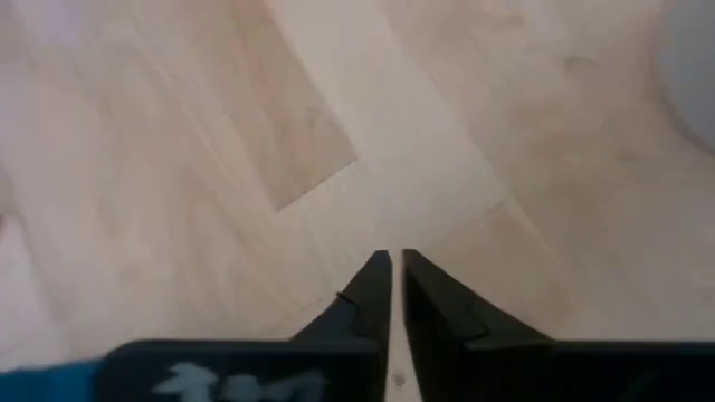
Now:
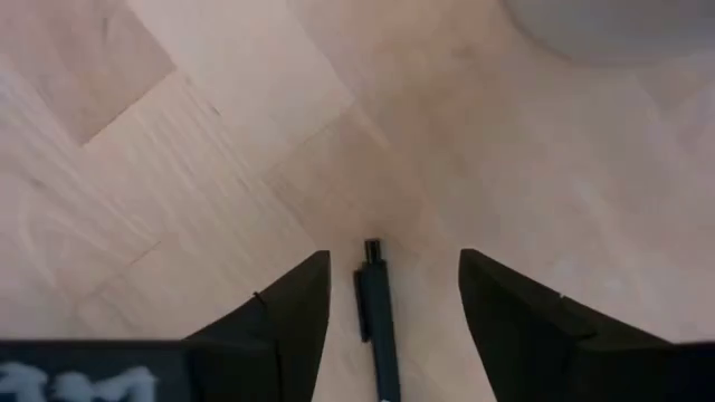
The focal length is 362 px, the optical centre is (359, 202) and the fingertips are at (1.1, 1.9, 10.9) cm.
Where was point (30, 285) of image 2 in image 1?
[218, 315]
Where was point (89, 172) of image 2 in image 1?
[279, 233]
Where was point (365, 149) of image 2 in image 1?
[516, 238]
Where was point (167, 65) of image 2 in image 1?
[351, 154]
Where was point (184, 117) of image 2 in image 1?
[359, 197]
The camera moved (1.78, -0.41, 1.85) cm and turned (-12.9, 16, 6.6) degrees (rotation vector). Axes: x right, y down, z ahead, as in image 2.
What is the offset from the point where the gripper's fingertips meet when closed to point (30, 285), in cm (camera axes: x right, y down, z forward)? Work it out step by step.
Match in image 1: (218, 315)
Lens distortion: small
With the camera's turn undone = (218, 315) rotated by (12.9, -16, -6.6) degrees = (107, 263)
Disparity in x = 107 - 30 = 77 px
Pixels from centre = 107 - 359 = -252 px
Depth = (focal length × move right - pixels from centre × move ahead) / disparity = (362 × 1.78 - (-252) × 1.85) / 77 = (644.36 - (-466.2)) / 77 = 1110.56 / 77 = 14.4 cm
Right of the camera = (x - centre x) × depth / focal length = (30 - 359) × 14.4 / 362 = -13.1 cm
Down from the camera = (y - centre y) × depth / focal length = (285 - 202) × 14.4 / 362 = 3.3 cm
From the fingertips = (right, down, depth) - fingertips = (-13.1, 3.3, 14.4) - (1.1, 1.9, 10.9) = (-14.2, 1.4, 3.5) cm
Would the fingertips close on that exact spot? no
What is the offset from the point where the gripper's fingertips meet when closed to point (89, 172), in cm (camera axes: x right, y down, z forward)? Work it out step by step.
Match in image 1: (279, 233)
Lens distortion: small
With the camera's turn undone = (279, 233) rotated by (12.9, -16, -6.6) degrees = (162, 166)
Disparity in x = 162 - 89 = 73 px
Pixels from centre = 162 - 359 = -197 px
Depth = (focal length × move right - pixels from centre × move ahead) / disparity = (362 × 1.78 - (-197) × 1.85) / 73 = (644.36 - (-364.45)) / 73 = 1008.81 / 73 = 13.8 cm
Right of the camera = (x - centre x) × depth / focal length = (89 - 359) × 13.8 / 362 = -10.3 cm
Down from the camera = (y - centre y) × depth / focal length = (172 - 202) × 13.8 / 362 = -1.1 cm
From the fingertips = (right, down, depth) - fingertips = (-10.3, -1.1, 13.8) - (1.1, 1.9, 10.9) = (-11.4, -3.0, 2.9) cm
Would the fingertips close on that exact spot? no
